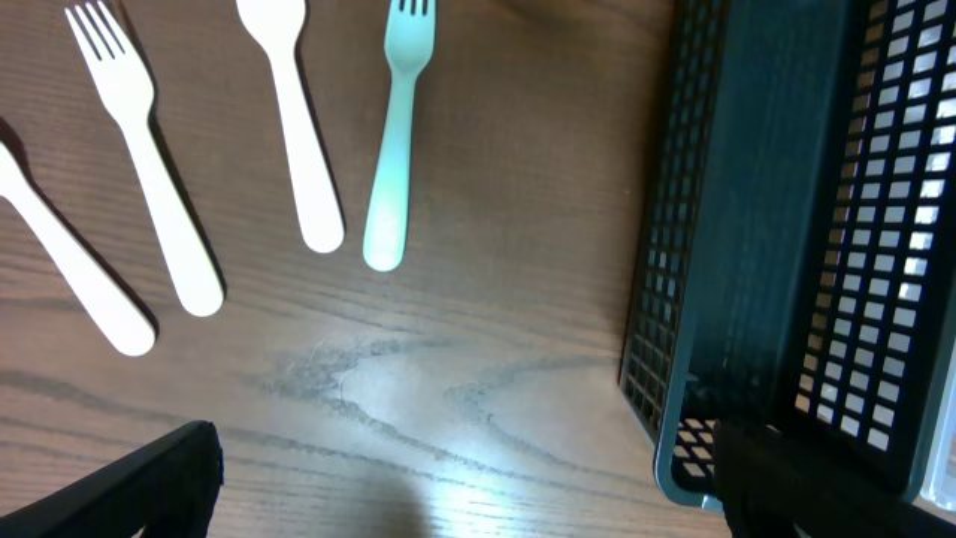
Hand placement for shoving the white spoon at pixel x=117, y=316 away from the gripper: right or left side of it, from the camera's view?
Answer:
right
If you spun the picture half a turn, which of the fork at pixel x=117, y=69 or the white spoon at pixel x=117, y=316 would sit lower in the frame?
Answer:
the fork
To get rid of the part of the black basket at pixel x=792, y=331 with a single half-width crop, which side should I cut away, right or left?
Answer:
right
If air were blown at the white spoon at pixel x=117, y=316 from the outside inward toward the photo's middle, which way would the white spoon at pixel x=117, y=316 be pushed, left or right?
Answer:
right
To close the horizontal gap between the fork at pixel x=117, y=69 and the gripper by moving only the gripper, should it be shifted left or right?
Answer:
left
